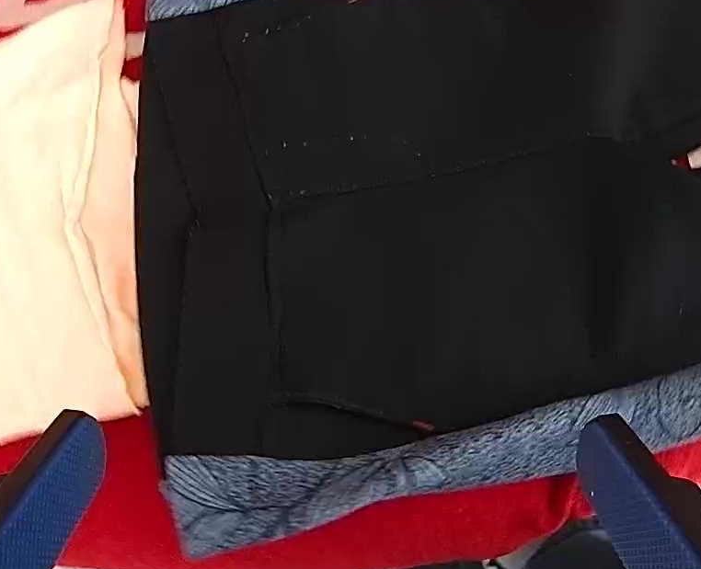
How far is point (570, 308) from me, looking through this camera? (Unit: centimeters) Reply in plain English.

The camera is 28.8 centimeters from point (570, 308).

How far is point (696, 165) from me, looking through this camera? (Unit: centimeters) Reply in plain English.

The camera is 30.5 centimeters from point (696, 165).

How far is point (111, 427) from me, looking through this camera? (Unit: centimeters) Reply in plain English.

The camera is 30.6 centimeters from point (111, 427).

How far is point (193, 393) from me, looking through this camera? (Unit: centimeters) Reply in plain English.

The camera is 26.2 centimeters from point (193, 393).

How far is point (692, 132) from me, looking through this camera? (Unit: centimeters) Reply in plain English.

The camera is 30.6 centimeters from point (692, 132).

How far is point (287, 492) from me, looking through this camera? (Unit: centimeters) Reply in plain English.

The camera is 25.8 centimeters from point (287, 492).

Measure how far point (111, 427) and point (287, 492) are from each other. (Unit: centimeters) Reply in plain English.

Roughly 12.1 centimeters.

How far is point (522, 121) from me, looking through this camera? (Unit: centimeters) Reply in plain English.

30.7 centimeters, roughly.

